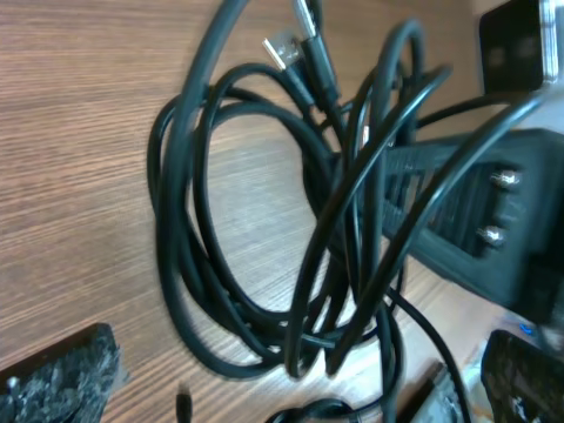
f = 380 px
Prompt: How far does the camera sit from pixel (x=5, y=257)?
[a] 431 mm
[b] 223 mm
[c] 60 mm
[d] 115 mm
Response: [b] 223 mm

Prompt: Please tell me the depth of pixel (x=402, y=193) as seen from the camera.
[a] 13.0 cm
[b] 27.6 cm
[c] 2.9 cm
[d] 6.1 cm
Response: [a] 13.0 cm

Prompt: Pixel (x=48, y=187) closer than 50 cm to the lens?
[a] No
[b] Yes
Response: [b] Yes

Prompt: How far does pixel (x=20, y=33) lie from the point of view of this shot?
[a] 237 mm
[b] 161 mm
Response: [a] 237 mm

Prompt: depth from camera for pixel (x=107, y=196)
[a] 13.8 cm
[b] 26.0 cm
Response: [b] 26.0 cm

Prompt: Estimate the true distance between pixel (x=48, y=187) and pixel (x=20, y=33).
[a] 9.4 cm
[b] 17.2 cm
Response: [a] 9.4 cm

